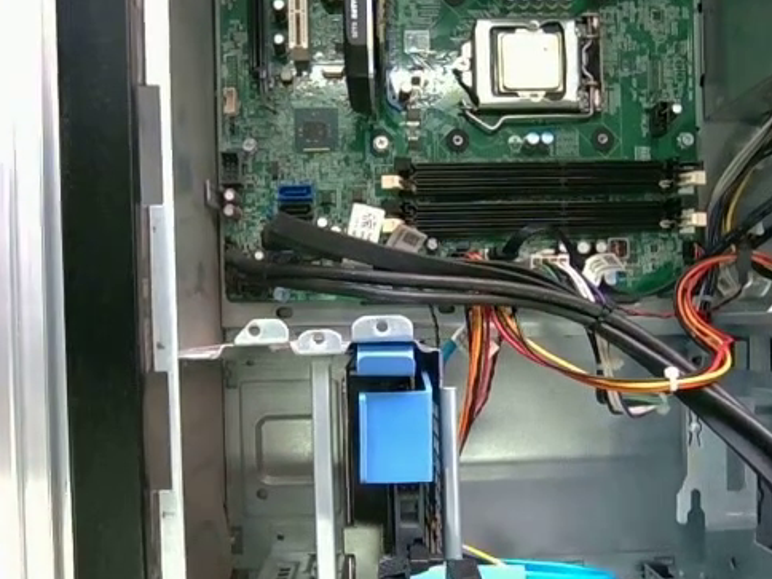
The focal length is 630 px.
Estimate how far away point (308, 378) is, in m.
0.331
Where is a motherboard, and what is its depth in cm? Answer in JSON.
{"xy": [441, 101], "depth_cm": 31.9}
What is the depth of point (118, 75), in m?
0.159
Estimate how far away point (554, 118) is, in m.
0.319
